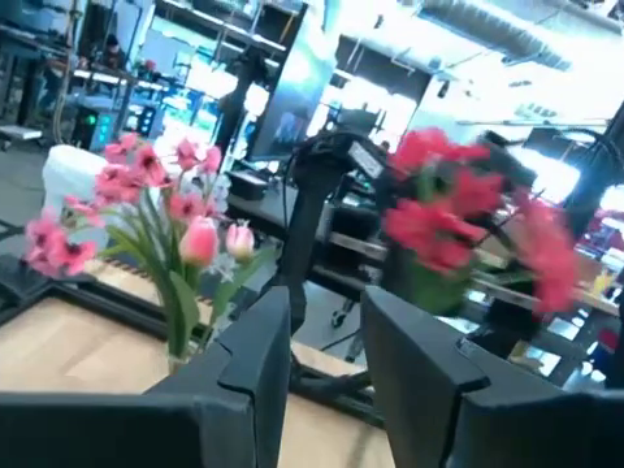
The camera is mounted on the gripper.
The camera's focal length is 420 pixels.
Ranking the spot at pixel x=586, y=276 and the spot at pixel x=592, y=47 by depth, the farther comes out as the spot at pixel x=592, y=47.
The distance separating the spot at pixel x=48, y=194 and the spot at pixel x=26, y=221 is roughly seventy-three centimetres.
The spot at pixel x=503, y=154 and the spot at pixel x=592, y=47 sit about four hundred eighty-one centimetres from each other.
